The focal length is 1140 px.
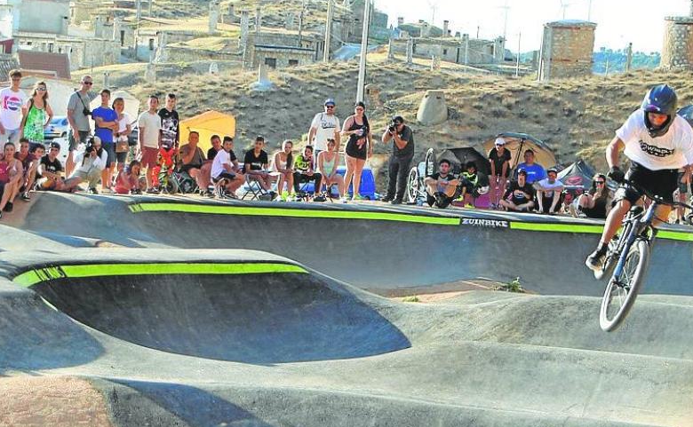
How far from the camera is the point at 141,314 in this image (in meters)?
11.8

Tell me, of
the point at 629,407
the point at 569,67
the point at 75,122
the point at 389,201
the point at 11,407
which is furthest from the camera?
the point at 569,67

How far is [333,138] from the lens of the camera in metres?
20.9

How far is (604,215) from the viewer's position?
20775 millimetres

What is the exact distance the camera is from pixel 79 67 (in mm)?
79192

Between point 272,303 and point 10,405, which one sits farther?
point 272,303

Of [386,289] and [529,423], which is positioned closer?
[529,423]

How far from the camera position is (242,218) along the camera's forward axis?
18526 mm

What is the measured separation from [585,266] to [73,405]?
1294 cm

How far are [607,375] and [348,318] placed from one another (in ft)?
11.8

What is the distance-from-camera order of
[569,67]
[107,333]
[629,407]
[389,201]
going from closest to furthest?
[629,407]
[107,333]
[389,201]
[569,67]

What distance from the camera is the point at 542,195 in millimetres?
21219

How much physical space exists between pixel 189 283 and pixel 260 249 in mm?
5876

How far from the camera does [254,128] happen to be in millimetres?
47910

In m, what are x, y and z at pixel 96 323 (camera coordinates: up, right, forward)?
(-1.10, -2.51, 11.43)

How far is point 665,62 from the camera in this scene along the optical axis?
49.1 metres

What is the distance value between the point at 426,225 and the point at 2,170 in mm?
7131

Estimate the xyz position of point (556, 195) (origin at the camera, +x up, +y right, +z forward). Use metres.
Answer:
(0.33, 3.90, 21.27)

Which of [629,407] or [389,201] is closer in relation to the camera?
[629,407]

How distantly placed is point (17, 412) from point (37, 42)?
75264mm

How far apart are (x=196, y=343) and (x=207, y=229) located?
6436mm

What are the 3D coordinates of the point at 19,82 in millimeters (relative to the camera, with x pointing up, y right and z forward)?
(1931, -4809, 16666)

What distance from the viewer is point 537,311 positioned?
42.2 ft
